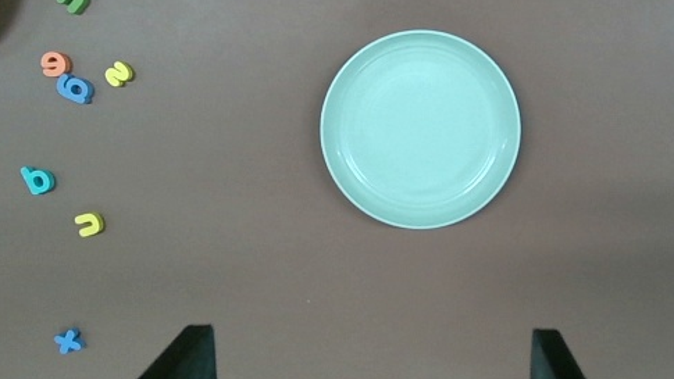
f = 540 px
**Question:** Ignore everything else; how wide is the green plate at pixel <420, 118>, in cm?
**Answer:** 19.9cm

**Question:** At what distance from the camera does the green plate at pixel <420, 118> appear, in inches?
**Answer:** 21.7in

